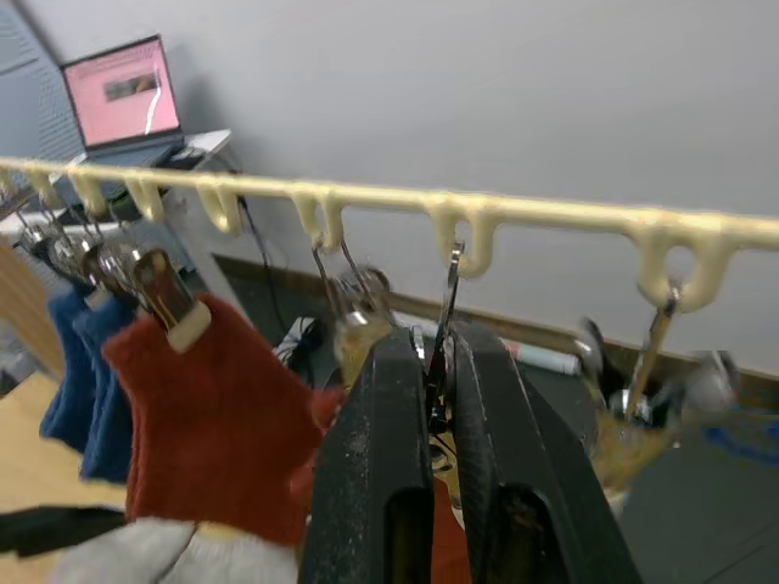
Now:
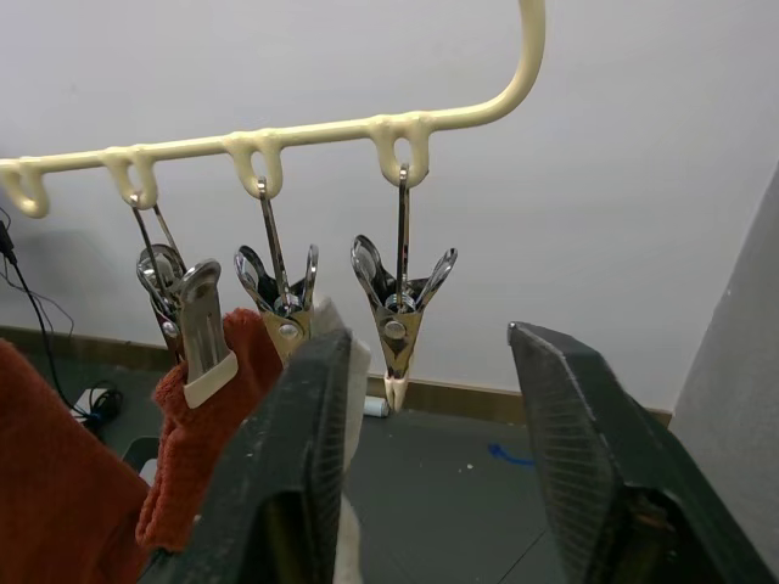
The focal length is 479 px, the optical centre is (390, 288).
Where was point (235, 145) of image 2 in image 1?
moved
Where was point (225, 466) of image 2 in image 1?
on the gripper
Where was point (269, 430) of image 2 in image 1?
on the gripper
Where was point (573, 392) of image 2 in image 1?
on the gripper
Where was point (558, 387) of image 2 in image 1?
on the gripper
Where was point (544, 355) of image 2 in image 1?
on the gripper
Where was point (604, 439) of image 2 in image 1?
on the gripper
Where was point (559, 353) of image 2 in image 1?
on the gripper
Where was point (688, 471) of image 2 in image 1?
on the gripper
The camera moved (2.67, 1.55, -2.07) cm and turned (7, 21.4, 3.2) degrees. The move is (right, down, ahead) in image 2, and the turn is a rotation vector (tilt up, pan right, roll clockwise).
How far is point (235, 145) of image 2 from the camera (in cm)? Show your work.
Same point in image 1: it moved, so can't triangulate
Depth ≈ 18.6 cm
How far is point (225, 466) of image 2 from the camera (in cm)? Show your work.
Same point in image 1: it moves with the camera, so can't triangulate
Depth ≈ 6.4 cm
